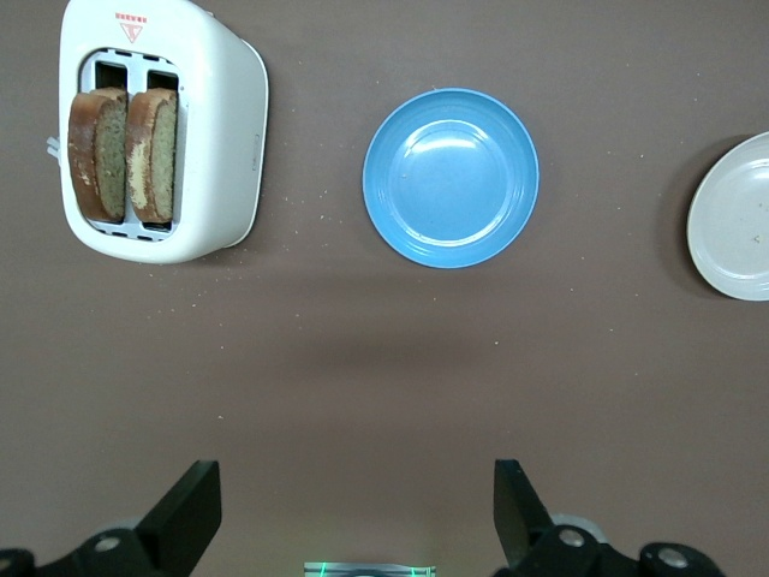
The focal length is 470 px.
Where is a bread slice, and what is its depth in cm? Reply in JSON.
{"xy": [150, 132], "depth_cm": 34.1}
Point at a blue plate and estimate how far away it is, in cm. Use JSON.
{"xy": [449, 168], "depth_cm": 53.7}
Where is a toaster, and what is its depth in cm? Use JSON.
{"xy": [132, 45], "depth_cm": 36.5}
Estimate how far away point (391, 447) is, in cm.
63.8
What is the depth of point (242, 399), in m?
0.621
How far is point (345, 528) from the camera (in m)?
0.671
